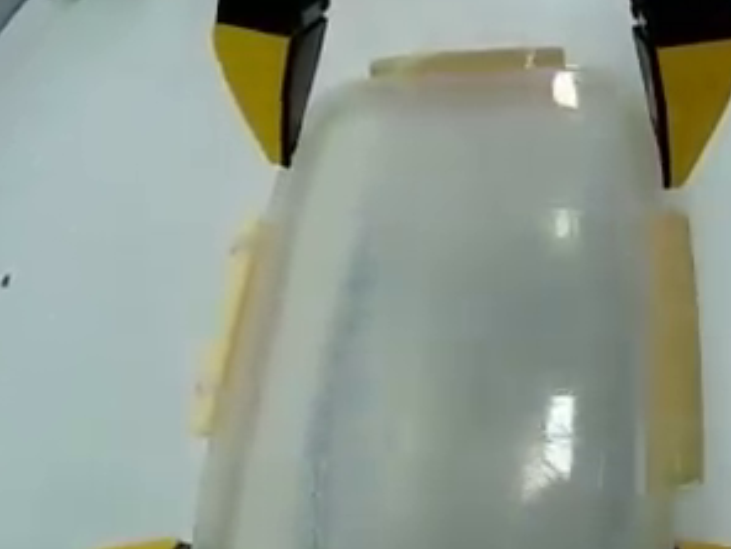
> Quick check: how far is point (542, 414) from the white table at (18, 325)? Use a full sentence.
The distance from point (542, 414) to the white table at (18, 325) is 33.1 cm.
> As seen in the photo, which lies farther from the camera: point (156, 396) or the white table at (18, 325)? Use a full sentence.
Of point (156, 396) and the white table at (18, 325), the one with the larger depth is the white table at (18, 325).
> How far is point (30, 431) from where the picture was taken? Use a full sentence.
The distance from the camera to point (30, 431) is 25.5 cm.
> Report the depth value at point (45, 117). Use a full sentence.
From the viewpoint of this photo, point (45, 117) is 43.6 cm away.
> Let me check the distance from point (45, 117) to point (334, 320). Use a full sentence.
Point (45, 117) and point (334, 320) sit about 44.0 cm from each other.
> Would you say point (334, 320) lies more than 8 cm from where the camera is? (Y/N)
Y.
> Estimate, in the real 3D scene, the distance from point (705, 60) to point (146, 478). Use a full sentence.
A string stretched from point (705, 60) to point (146, 478) would measure 25.3 cm.
